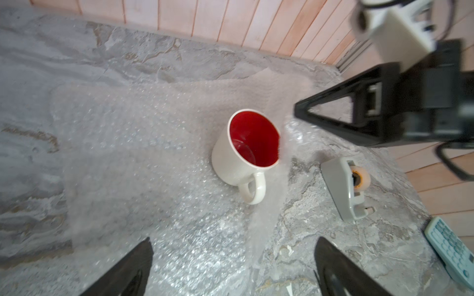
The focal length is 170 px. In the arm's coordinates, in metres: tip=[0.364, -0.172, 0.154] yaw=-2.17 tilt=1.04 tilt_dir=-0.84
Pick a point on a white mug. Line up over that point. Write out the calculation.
White mug: pixel (225, 159)
Going straight down, the gripper lands at: (191, 248)
Error right in the picture ≈ 0.026 m
Error up in the picture ≈ 0.099 m
Picture right, in the arm's axes = (cos(yaw), sin(yaw)) = (cos(-2.17), sin(-2.17)) = (-0.564, -0.826)
Picture up, in the arm's axes = (-sin(yaw), cos(yaw)) = (0.826, -0.564)
Move = error right × picture right + error up × picture up = 0.026 × (-0.564, -0.826) + 0.099 × (0.826, -0.564) = (0.067, -0.077) m
Goal = tip + move = (0.364, -0.172) + (0.067, -0.077) = (0.431, -0.249) m
Length of the move = √(0.067² + (-0.077)²) = 0.102 m
Lined up before moving (within 0.02 m)? 0.102 ≥ 0.02, so no
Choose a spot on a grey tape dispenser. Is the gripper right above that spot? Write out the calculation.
Grey tape dispenser: pixel (344, 189)
Going straight down, the gripper lands at: (191, 248)
Error right in the picture ≈ 0.268 m
Error up in the picture ≈ 0.091 m
Picture right, in the arm's axes = (cos(yaw), sin(yaw)) = (cos(-2.17), sin(-2.17)) = (-0.564, -0.826)
Picture up, in the arm's axes = (-sin(yaw), cos(yaw)) = (0.826, -0.564)
Move = error right × picture right + error up × picture up = 0.268 × (-0.564, -0.826) + 0.091 × (0.826, -0.564) = (-0.076, -0.273) m
Goal = tip + move = (0.364, -0.172) + (-0.076, -0.273) = (0.288, -0.445) m
Length of the move = √((-0.076)² + (-0.273)²) = 0.283 m
Lined up (within 0.02 m)? 0.283 ≥ 0.02, so no
